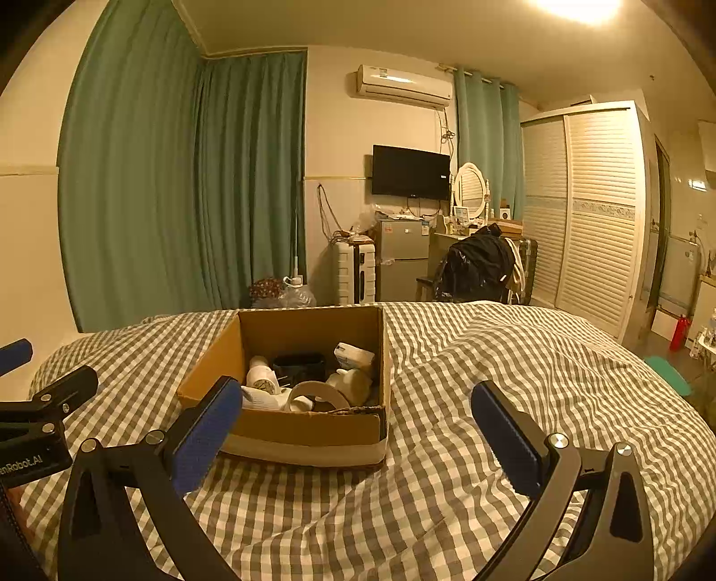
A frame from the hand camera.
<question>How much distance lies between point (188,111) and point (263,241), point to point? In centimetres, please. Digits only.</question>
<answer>132.4</answer>
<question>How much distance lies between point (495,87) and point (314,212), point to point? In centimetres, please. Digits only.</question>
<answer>234.1</answer>
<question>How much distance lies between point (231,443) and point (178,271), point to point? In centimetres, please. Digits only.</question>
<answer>171.8</answer>
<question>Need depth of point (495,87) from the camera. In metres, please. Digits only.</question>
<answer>1.962</answer>
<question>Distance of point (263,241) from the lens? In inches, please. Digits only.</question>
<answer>87.2</answer>
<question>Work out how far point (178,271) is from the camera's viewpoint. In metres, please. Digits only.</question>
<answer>1.555</answer>
